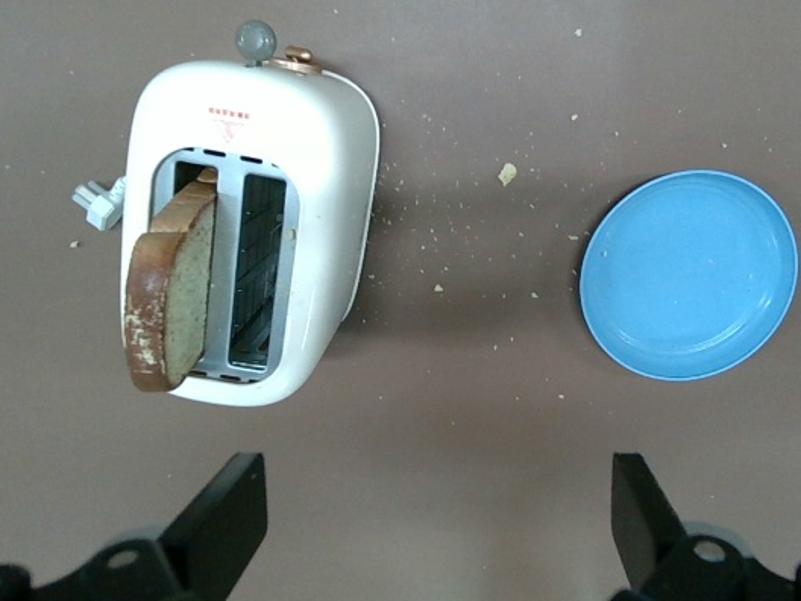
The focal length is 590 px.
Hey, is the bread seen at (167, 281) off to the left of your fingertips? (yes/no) Yes
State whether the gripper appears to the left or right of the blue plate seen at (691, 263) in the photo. Left
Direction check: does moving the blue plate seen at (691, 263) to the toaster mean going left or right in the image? Left
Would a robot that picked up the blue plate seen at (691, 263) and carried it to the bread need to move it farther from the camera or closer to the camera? Closer
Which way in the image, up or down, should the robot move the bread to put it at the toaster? Up
